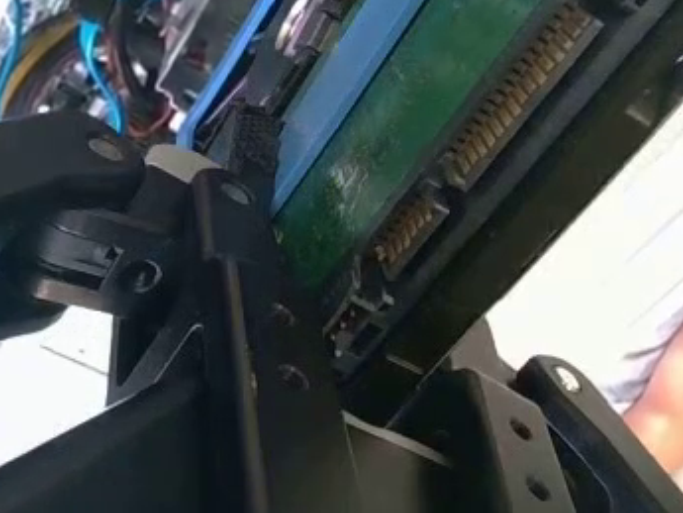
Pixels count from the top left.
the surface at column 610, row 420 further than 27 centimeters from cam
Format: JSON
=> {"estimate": false}
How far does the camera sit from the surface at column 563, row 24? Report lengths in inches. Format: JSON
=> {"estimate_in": 3.6}
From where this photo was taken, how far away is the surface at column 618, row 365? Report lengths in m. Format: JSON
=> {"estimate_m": 0.691}
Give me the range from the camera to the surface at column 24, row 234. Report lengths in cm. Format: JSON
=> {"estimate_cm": 9.6}
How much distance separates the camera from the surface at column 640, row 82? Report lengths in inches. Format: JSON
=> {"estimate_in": 3.5}
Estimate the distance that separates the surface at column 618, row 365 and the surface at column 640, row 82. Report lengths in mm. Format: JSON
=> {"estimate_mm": 644}
